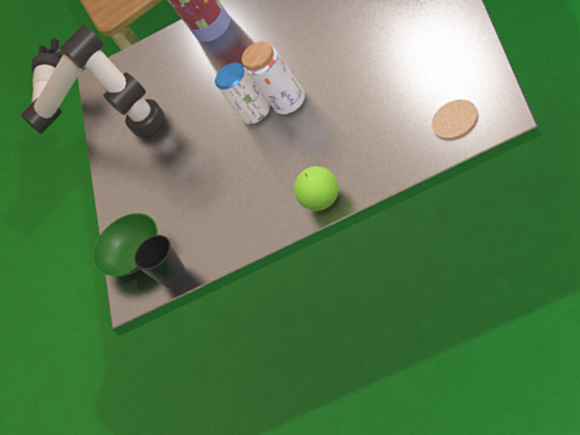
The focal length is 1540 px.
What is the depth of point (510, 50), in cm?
387.1
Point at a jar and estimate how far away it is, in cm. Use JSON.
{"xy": [273, 77], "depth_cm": 299.9}
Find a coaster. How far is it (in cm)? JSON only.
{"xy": [454, 119], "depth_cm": 286.8}
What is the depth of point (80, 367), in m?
3.907
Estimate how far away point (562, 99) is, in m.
3.702
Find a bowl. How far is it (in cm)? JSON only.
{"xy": [122, 244], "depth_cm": 307.2}
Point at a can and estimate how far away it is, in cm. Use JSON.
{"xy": [242, 93], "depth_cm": 304.2}
